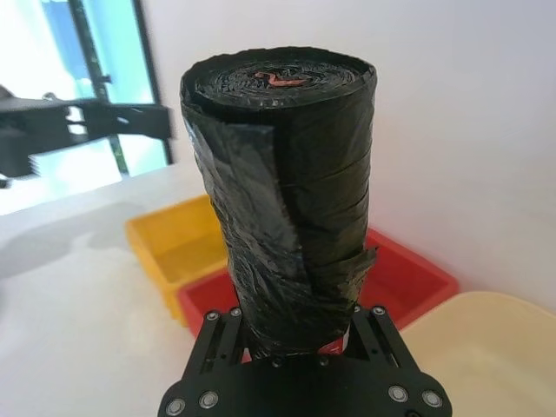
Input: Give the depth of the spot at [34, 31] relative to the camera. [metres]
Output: It's 1.421 metres away.
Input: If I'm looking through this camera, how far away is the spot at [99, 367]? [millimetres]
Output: It's about 362 millimetres away.
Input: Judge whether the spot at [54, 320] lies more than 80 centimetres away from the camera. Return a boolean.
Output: False
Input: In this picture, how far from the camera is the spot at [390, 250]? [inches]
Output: I'd say 15.6 inches.
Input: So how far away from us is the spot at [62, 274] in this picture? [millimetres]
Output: Maybe 489 millimetres.
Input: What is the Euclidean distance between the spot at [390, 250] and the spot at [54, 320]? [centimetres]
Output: My estimate is 41.9 centimetres.
